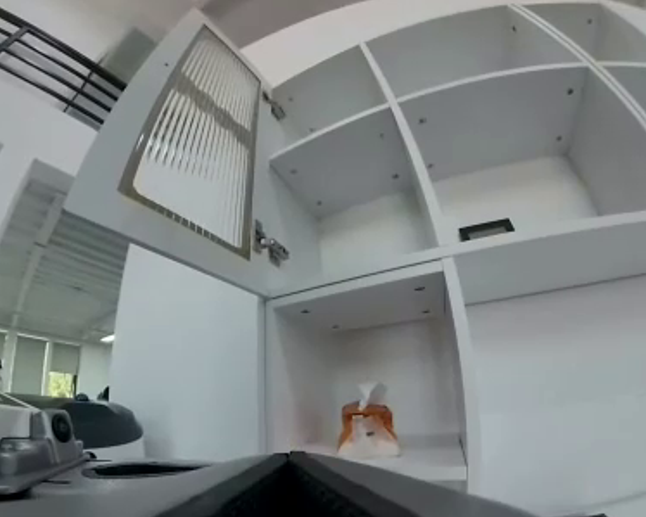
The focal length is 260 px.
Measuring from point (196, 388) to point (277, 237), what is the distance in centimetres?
61.1

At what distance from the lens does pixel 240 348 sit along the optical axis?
710mm

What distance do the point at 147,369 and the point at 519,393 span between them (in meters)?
1.27

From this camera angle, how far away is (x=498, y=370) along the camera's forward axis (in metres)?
0.43

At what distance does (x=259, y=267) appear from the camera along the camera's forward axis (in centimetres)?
42.3

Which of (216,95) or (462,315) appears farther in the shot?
(216,95)

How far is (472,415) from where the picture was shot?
233mm

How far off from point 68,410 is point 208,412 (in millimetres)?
416

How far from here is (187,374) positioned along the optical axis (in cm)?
77.3

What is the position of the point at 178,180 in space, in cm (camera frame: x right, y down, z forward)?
(-18.7, -11.2, 32.4)

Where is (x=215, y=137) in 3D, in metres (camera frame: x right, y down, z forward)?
(-0.177, -0.215, 0.426)

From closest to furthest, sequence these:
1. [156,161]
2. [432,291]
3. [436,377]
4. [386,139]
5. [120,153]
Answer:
[120,153] → [156,161] → [432,291] → [436,377] → [386,139]

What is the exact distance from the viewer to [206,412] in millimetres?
667

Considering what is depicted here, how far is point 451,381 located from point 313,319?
299 millimetres

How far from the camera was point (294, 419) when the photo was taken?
1.204 ft

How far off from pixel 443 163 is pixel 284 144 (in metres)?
0.39

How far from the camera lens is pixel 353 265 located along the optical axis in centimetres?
65.7

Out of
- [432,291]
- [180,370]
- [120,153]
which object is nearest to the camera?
[120,153]

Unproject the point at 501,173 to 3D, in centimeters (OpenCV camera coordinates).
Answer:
(42.3, -21.8, 58.5)

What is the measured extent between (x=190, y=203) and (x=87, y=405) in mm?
674

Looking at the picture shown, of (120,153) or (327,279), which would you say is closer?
(120,153)

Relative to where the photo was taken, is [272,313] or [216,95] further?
[216,95]

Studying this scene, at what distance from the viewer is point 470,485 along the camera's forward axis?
0.20 meters
